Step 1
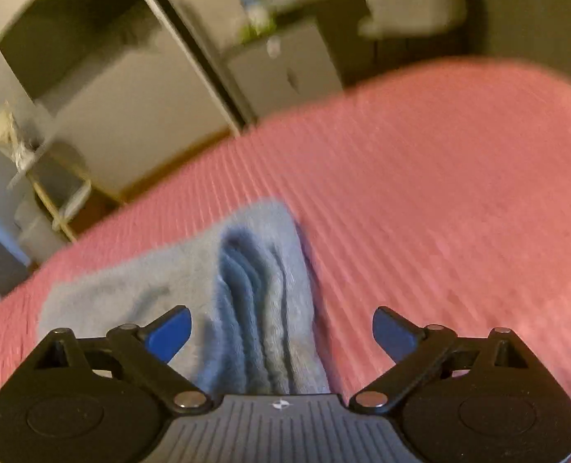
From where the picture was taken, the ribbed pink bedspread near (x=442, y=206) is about 9 inches away.
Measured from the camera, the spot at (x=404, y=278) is 8 inches away.
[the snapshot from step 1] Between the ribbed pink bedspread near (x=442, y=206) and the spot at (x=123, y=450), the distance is 10 inches.
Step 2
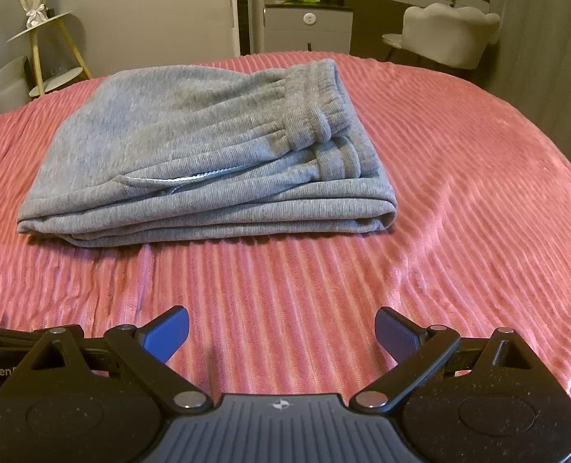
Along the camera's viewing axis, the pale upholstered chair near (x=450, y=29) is 40 inches out.
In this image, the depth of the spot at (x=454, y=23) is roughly 39 inches.
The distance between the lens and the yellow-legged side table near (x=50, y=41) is 54 inches.
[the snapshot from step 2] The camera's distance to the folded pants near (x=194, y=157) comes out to 9 inches.
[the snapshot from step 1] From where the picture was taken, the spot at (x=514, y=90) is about 11 inches away.
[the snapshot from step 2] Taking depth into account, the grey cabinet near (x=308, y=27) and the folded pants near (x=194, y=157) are 56 inches apart.
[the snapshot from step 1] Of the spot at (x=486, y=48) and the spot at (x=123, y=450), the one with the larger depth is the spot at (x=486, y=48).
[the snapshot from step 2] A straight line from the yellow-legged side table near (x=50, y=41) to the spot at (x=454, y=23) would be 97 inches long.
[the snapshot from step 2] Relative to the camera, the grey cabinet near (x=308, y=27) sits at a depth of 50 inches.
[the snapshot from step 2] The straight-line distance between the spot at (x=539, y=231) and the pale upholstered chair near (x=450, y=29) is 50 inches.
